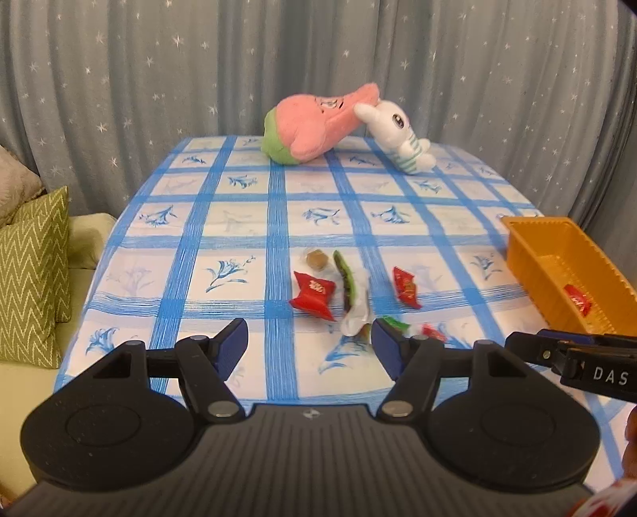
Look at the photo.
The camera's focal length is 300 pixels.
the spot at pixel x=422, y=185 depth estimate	530 mm.
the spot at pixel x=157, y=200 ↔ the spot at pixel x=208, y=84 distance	381 mm.
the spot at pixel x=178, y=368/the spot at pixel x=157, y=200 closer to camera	The spot at pixel x=178, y=368.
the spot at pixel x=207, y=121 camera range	684 mm.
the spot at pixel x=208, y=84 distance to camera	623 mm.
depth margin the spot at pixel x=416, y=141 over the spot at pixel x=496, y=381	469 mm.
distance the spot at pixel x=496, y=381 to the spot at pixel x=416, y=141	554 mm.
